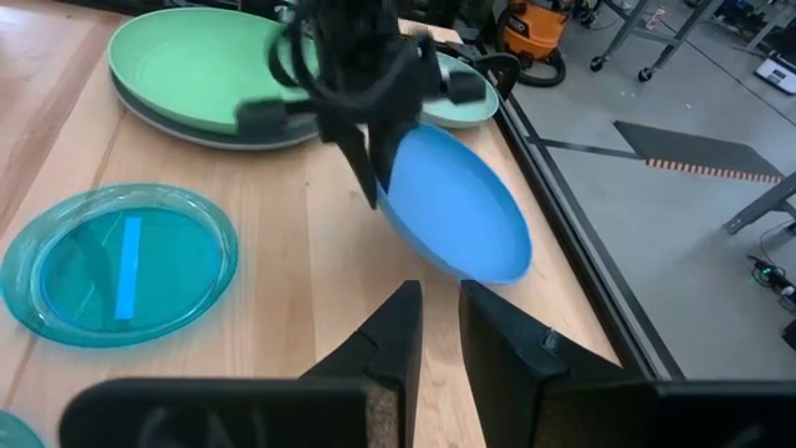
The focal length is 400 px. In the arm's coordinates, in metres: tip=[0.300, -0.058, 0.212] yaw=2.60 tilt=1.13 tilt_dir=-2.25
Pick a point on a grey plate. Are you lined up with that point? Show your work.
Grey plate: at (149, 115)
Going straight down, the gripper lands: below the image
Error right in the image ≈ -0.219 m
Error up in the image ≈ 0.294 m
Image right, in the arm's axes = (cos(yaw), sin(yaw)) = (cos(2.60), sin(2.60)) = (-0.857, 0.516)
Image up, in the arm's axes = (-sin(yaw), cos(yaw)) = (-0.516, -0.857)
Move = error right × image right + error up × image up = -0.219 × (-0.857, 0.516) + 0.294 × (-0.516, -0.857) = (0.036, -0.365) m
Target = tip + move = (0.300, -0.058) + (0.036, -0.365) = (0.336, -0.423) m
Length of the move = √(0.036² + (-0.365)²) = 0.367 m
Lined up (within 0.02 m)? 0.367 ≥ 0.02, so no
